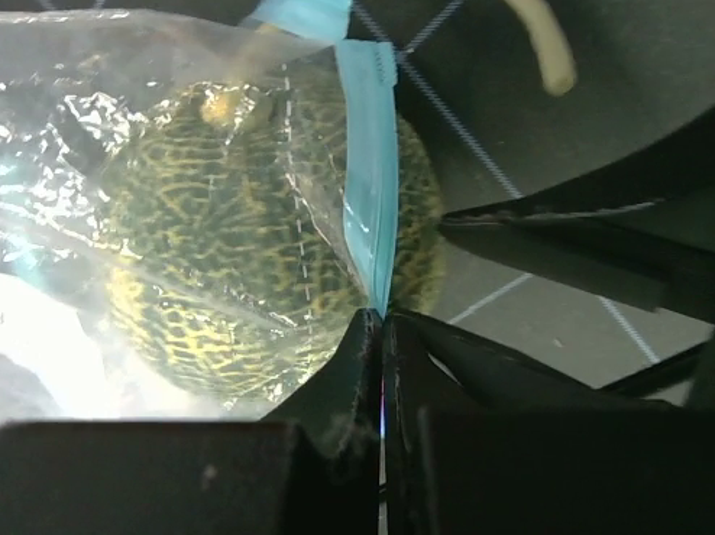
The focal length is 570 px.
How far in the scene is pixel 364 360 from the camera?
106mm

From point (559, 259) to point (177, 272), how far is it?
0.103 m

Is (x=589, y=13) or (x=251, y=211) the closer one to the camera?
(x=251, y=211)

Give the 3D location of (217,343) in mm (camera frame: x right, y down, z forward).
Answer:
(-38, 21, 160)

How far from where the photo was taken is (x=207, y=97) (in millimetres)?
159

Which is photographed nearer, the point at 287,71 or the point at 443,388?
the point at 443,388

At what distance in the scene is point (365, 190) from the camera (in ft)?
0.451

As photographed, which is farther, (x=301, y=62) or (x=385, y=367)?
(x=301, y=62)

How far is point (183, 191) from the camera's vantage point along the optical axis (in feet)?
0.510

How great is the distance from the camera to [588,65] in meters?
0.202

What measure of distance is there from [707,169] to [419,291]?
0.325 ft

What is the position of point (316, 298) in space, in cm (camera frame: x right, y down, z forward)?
(-1.1, 0.8, 15.3)

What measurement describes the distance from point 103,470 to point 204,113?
0.139 meters

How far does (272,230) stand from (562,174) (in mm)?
133

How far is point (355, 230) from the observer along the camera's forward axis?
0.140 metres

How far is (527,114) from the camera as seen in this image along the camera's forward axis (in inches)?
8.59

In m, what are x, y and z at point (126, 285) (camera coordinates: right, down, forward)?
(-0.065, 0.005, 0.164)

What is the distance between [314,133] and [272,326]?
0.053m

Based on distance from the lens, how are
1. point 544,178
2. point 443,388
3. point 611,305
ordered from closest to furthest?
point 443,388 → point 544,178 → point 611,305

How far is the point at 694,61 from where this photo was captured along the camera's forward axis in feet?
0.621

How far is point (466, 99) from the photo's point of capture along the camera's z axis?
0.223 m

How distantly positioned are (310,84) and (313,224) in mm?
37

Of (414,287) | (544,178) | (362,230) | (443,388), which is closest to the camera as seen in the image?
(443,388)
